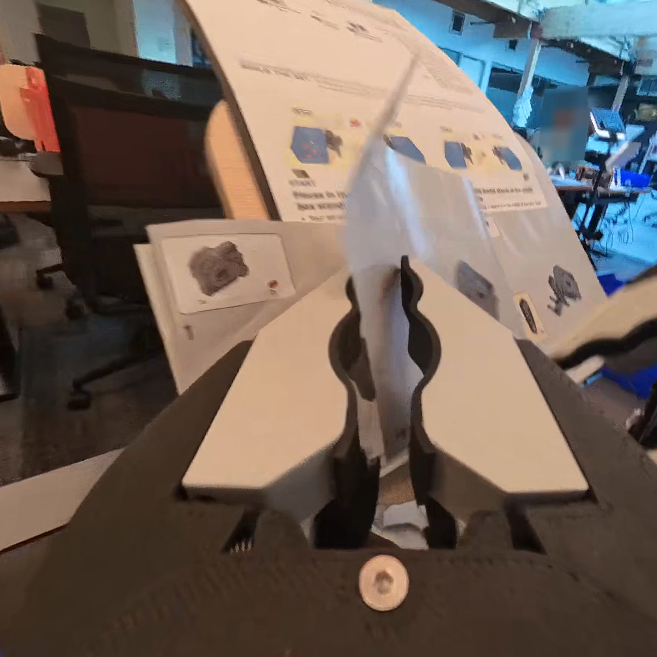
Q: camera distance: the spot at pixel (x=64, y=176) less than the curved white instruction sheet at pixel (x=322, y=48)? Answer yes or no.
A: no
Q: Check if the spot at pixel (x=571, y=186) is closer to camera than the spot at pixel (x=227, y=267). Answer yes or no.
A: no
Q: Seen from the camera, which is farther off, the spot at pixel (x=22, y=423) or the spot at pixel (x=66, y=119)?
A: spot at pixel (x=22, y=423)
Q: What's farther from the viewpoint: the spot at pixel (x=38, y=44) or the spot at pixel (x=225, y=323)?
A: spot at pixel (x=38, y=44)
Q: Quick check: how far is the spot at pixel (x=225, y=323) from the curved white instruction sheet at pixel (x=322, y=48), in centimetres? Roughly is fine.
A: 23
